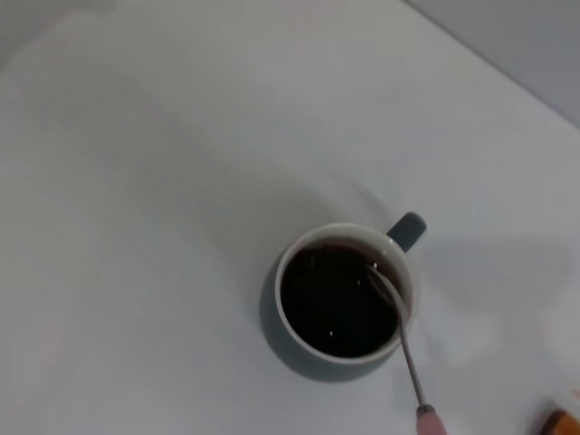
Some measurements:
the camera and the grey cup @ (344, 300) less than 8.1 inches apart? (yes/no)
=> no
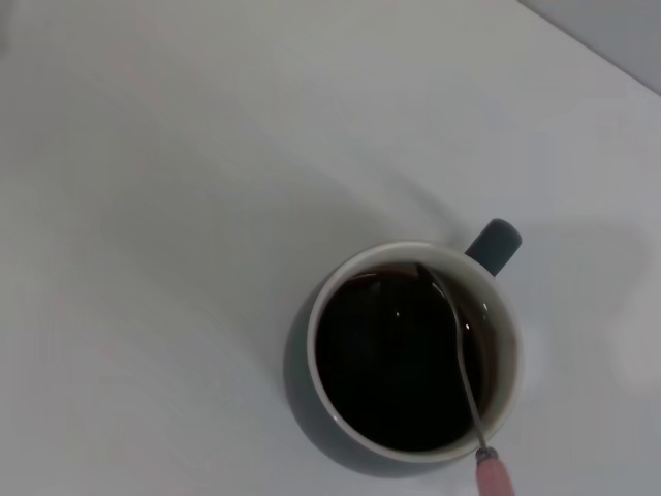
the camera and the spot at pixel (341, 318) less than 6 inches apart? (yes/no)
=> no
